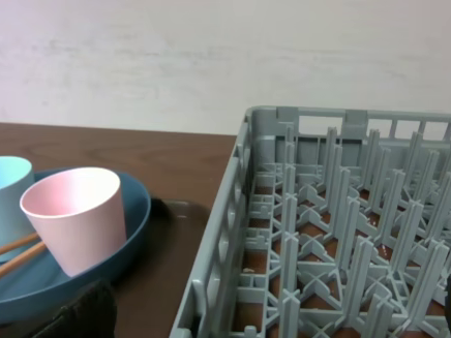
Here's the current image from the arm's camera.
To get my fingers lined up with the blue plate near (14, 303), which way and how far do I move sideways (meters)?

0.183 metres left

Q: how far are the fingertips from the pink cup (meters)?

0.227 metres

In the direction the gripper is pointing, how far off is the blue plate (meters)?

0.105 metres

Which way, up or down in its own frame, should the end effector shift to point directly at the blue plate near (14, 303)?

down

